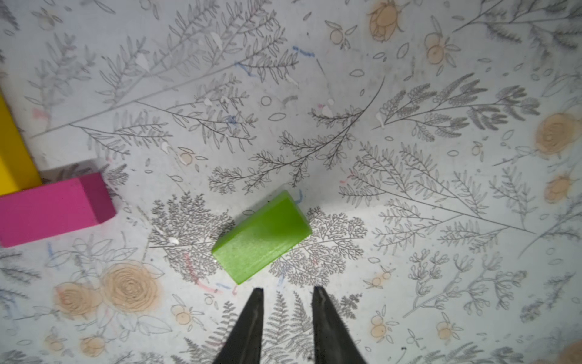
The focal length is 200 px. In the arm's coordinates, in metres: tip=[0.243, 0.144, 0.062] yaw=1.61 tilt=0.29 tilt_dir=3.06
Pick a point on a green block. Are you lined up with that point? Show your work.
Green block: pixel (261, 236)
Spot straight below the gripper: (287, 254)
Offset right in the picture ~ -0.017 m
Offset up in the picture ~ 0.013 m
Picture right, in the arm's axes = (cos(yaw), sin(yaw)) = (cos(1.61), sin(1.61)) = (-0.039, 0.999)
Picture up, in the arm's axes = (-sin(yaw), cos(yaw)) = (-0.999, -0.039)
Move = offset right * picture right + offset up * picture up = -0.017 * (-0.039, 0.999) + 0.013 * (-0.999, -0.039) = (-0.012, -0.017) m
New position = tip + move = (0.243, 0.144) + (-0.012, -0.017) = (0.231, 0.127) m
Length of the move = sqrt((-0.012)**2 + (-0.017)**2) = 0.021 m
Lined up (within 0.02 m)? 0.021 >= 0.02, so no
